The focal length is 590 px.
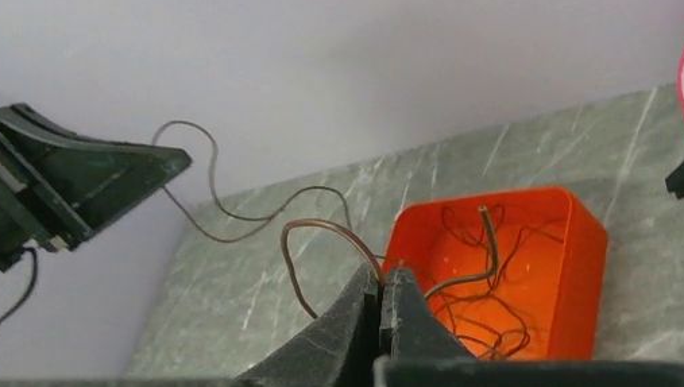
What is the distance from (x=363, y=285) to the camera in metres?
0.12

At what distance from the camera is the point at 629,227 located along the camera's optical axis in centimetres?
43.4

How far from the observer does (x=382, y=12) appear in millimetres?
523

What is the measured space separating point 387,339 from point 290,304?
627mm

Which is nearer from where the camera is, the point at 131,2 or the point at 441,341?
the point at 441,341

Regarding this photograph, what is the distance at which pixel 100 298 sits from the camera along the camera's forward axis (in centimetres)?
94.5

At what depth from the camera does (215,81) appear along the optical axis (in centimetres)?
70.9

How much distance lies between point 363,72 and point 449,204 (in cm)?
17.4

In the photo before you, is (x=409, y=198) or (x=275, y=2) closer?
(x=275, y=2)

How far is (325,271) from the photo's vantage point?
0.69 meters

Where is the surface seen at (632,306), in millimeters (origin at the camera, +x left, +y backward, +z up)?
(-211, -402, -83)

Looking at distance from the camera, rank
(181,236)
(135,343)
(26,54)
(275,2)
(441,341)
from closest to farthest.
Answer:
1. (441,341)
2. (275,2)
3. (26,54)
4. (135,343)
5. (181,236)

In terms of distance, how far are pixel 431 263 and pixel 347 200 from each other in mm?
192

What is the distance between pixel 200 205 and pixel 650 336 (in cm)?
79.9

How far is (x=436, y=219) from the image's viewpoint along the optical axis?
21.74 inches

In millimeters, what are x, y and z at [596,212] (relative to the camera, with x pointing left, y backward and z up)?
(-211, -462, -16)

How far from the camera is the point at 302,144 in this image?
2.513 ft

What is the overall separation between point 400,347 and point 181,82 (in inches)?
27.43

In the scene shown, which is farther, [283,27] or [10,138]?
[283,27]

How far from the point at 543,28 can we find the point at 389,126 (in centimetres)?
23.1

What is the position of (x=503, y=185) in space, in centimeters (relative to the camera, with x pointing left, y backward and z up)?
(-15.7, -55.2, 0.8)

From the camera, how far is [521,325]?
0.46 meters

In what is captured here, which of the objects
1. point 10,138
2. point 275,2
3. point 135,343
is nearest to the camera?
point 10,138
